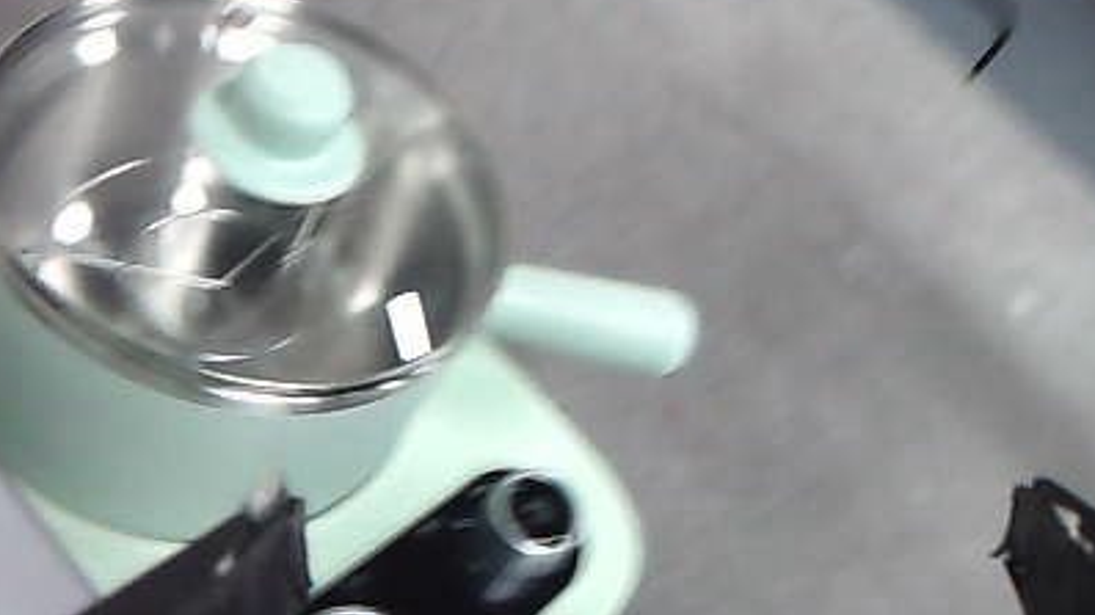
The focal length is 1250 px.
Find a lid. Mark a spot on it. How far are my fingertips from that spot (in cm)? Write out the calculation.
Where the fingertips would meet: at (670, 525), depth ≈ 12.3 cm
Lid: at (233, 197), depth ≈ 36.0 cm
Ahead = object depth - fingertip depth = 36.0 - 12.3 = 23.7 cm
Right of the fingertips ≈ -12.3 cm
Down from the fingertips ≈ -3.8 cm
Straight-line distance = √(ahead² + right² + down²) = √(23.7² + (-12.3)² + (-3.8)²) = 27.0 cm
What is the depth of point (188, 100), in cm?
41.0
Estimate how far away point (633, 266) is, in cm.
64.5
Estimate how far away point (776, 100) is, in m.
0.80
